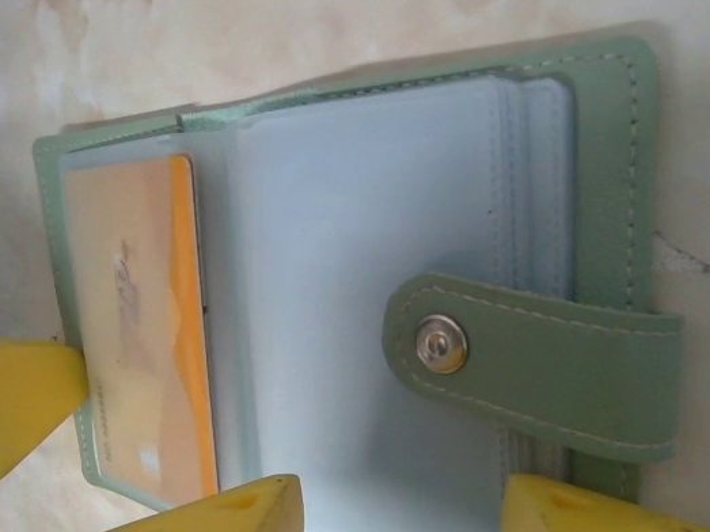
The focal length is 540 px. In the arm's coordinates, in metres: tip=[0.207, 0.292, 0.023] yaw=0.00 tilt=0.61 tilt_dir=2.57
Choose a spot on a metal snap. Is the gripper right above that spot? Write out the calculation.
Metal snap: pixel (441, 345)
Going straight down, the gripper lands at: (422, 485)
Gap right in the image: about 0.006 m
Gap up in the image: about 0.028 m
Image right, in the arm's axes = (cos(yaw), sin(yaw)) = (cos(0.00), sin(0.00)) = (1.000, 0.000)
Image up, in the arm's axes = (-sin(yaw), cos(yaw)) = (0.000, 1.000)
Move = gap right * image right + gap up * image up = 0.006 * (1.000, 0.000) + 0.028 * (0.000, 1.000) = (0.006, 0.028) m
Goal = tip + move = (0.207, 0.292) + (0.006, 0.028) = (0.213, 0.320) m
Distance to move = sqrt(0.006^2 + 0.028^2) = 0.029 m
Lined up (within 0.02 m)? 0.029 >= 0.02, so no
